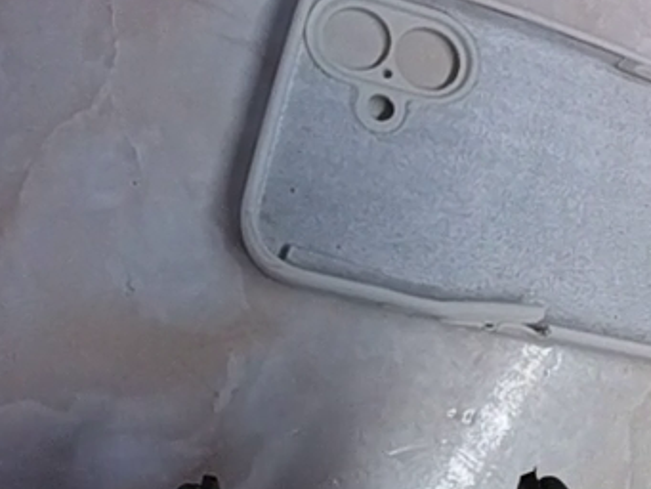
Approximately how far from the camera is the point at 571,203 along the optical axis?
0.518ft

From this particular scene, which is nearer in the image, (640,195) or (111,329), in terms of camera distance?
(111,329)

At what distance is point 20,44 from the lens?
0.141 m

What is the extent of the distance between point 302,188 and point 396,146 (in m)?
0.024

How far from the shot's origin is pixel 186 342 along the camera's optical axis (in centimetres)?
14.0

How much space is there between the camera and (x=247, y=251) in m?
0.143

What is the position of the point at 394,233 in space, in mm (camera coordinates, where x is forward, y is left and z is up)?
(150, -15, 2)

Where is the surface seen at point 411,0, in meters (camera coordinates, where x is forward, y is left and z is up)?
(0.159, -0.021, 0.060)

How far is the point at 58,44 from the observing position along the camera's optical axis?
0.469 ft

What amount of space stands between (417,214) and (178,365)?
2.44 inches

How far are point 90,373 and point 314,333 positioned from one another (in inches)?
1.91

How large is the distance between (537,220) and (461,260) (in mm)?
22

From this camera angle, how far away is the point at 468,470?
0.146 meters

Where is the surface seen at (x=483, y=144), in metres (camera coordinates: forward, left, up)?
(0.156, -0.038, 0.024)

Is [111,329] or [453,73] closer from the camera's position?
[111,329]

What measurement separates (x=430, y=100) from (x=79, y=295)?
91 millimetres

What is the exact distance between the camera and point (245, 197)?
0.145 meters

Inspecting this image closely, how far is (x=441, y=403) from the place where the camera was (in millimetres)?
147

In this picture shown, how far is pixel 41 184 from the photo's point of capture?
0.138 metres

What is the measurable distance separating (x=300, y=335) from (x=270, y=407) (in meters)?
0.017
